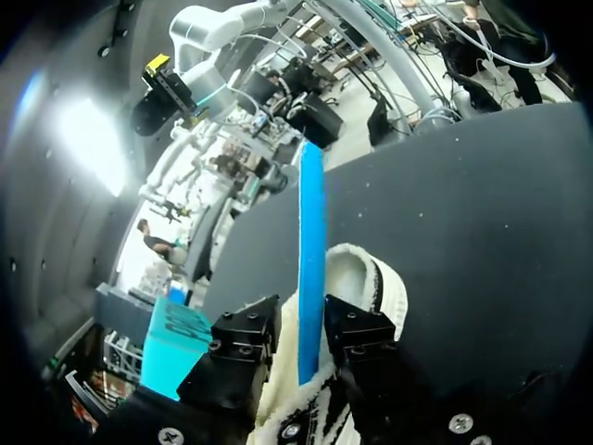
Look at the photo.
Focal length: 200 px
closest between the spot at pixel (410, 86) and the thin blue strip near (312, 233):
The thin blue strip near (312, 233)
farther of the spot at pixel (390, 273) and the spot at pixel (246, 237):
The spot at pixel (246, 237)
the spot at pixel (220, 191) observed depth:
406.4 cm
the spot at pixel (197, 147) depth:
145.9 cm
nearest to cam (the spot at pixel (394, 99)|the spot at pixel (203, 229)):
The spot at pixel (394, 99)
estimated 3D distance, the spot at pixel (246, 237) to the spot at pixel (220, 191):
403.2 cm
